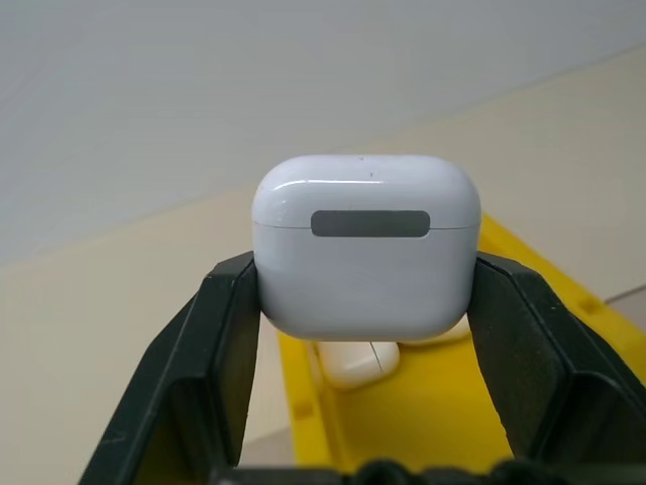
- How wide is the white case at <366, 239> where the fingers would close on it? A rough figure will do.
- About 48 mm
